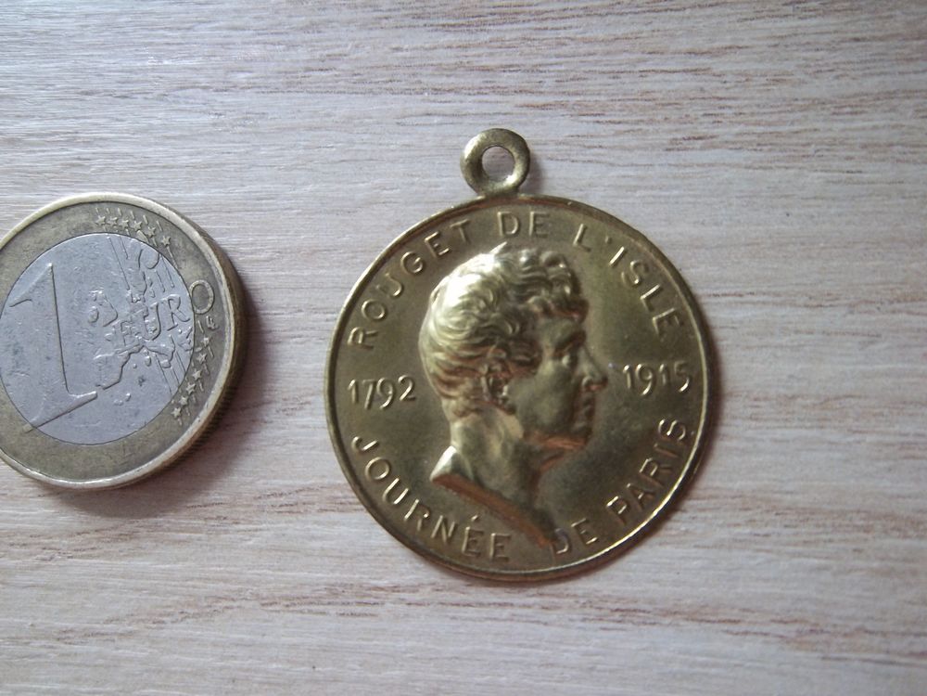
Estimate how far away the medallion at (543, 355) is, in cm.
5.5
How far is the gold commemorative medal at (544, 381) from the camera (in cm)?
5.5
